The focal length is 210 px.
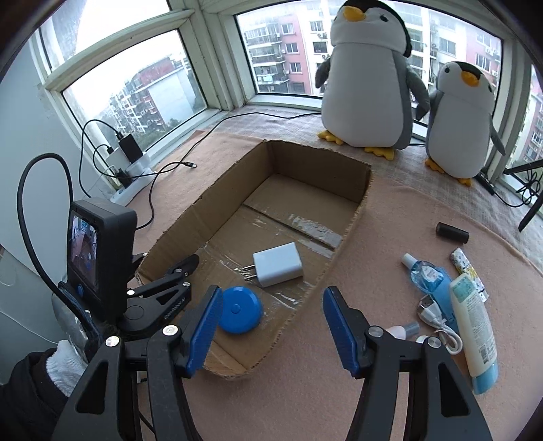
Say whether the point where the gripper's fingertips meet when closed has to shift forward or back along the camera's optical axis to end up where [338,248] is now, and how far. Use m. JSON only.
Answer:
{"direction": "forward", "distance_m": 0.040}

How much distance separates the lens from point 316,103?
0.447 meters

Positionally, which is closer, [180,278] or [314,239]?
[180,278]

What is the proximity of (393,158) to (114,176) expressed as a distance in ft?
1.853

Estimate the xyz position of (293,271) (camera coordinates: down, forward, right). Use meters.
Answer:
(0.036, 0.210, 0.021)

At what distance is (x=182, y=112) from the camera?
50.2cm

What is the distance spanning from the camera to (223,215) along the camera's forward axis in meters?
0.284

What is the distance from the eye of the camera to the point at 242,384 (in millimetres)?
173

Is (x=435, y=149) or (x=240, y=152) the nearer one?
(x=435, y=149)

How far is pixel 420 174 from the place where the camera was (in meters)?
0.282

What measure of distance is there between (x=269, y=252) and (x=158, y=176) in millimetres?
363

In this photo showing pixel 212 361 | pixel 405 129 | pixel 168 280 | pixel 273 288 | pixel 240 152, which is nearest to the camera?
pixel 212 361

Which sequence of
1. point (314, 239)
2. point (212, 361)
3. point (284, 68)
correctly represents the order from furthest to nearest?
point (284, 68), point (314, 239), point (212, 361)

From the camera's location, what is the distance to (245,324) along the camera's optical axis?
0.620 feet

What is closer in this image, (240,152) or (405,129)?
(405,129)

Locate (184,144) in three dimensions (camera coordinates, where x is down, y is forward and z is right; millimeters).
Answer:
(-246, 489, -238)

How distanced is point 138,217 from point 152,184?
3.44 inches

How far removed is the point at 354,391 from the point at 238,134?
0.508 meters

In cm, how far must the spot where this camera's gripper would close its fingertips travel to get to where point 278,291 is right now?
9.3

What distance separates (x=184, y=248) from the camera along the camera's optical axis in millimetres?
250

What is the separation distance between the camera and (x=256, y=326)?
200 mm

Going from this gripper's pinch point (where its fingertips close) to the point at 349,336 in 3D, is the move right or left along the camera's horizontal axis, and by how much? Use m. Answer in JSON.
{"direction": "right", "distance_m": 0.030}

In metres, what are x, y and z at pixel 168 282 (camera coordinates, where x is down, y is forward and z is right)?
(0.046, 0.186, -0.103)

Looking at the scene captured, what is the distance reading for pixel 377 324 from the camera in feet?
0.594

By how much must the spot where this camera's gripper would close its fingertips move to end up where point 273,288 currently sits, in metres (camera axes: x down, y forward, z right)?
(0.020, 0.092, -0.001)

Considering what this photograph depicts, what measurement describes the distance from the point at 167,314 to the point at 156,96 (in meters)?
0.568

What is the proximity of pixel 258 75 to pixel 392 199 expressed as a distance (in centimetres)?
53.2
